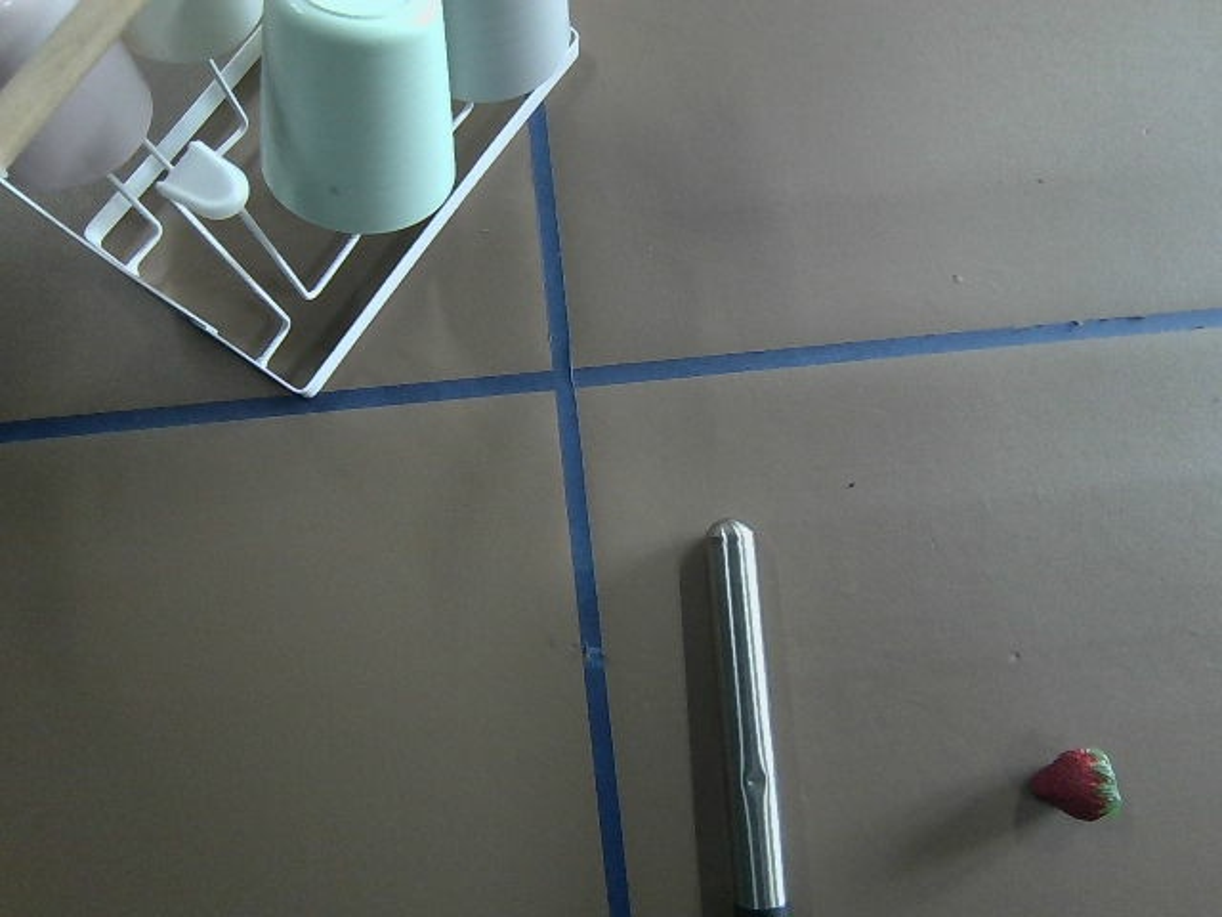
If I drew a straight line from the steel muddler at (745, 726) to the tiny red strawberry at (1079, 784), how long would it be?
Just about 154 mm.
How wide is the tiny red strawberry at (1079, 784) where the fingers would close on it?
Looks like 37 mm.
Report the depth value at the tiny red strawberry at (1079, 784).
Close to 402 mm.
